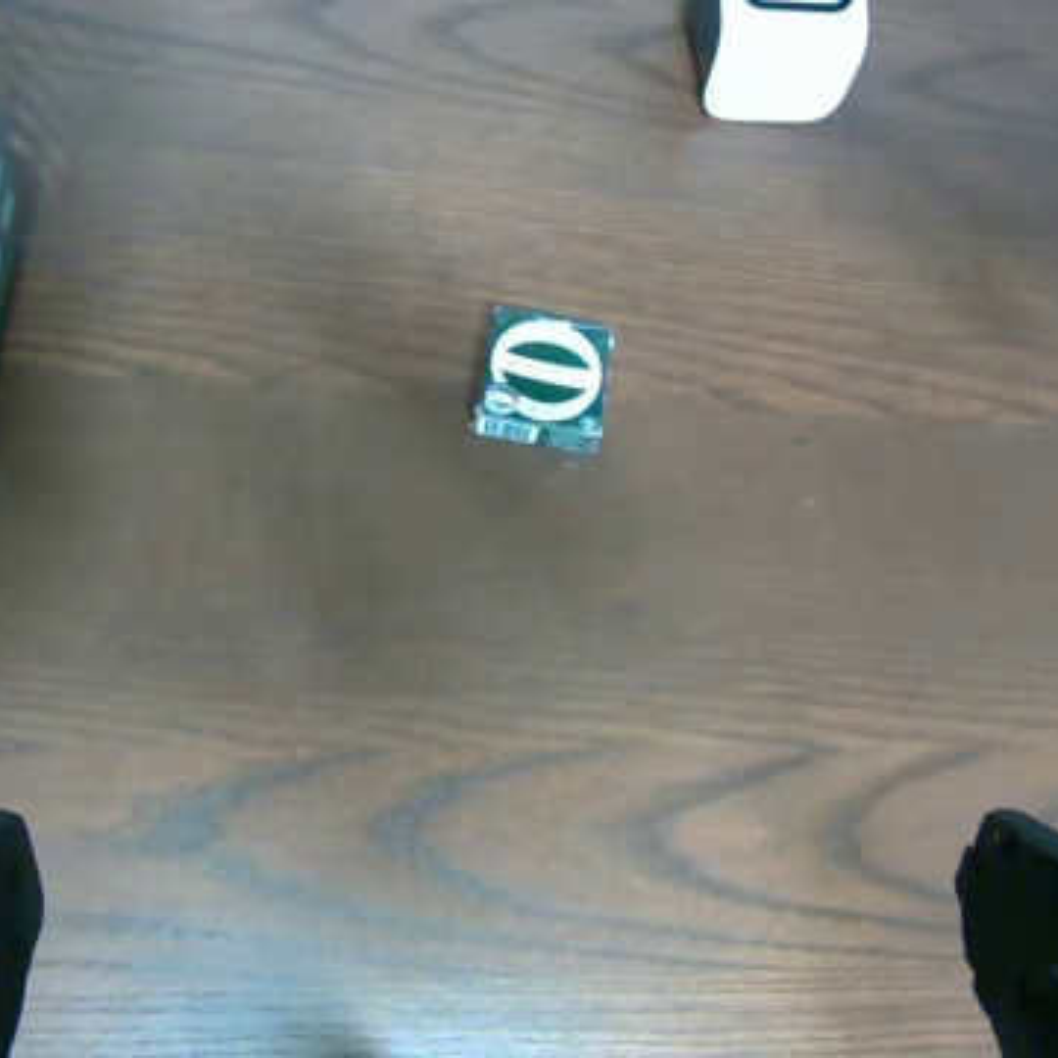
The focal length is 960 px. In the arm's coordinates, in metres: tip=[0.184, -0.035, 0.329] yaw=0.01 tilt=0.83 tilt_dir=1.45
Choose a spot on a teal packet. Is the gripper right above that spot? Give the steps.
Teal packet: pixel (539, 407)
Going straight down, the gripper lands at: (369, 888)
Gap right in the image: about 0.070 m
Gap up in the image: about 0.225 m
Image right, in the arm's axes = (cos(yaw), sin(yaw)) = (cos(0.01), sin(0.01)) = (1.000, 0.010)
Image up, in the arm's axes = (-sin(yaw), cos(yaw)) = (-0.010, 1.000)
Move = gap right * image right + gap up * image up = 0.070 * (1.000, 0.010) + 0.225 * (-0.010, 1.000) = (0.068, 0.226) m
Target = tip + move = (0.184, -0.035) + (0.068, 0.226) = (0.252, 0.191) m
Length of the move = sqrt(0.068^2 + 0.226^2) = 0.236 m
Lined up (within 0.02 m)? 0.236 >= 0.02, so no
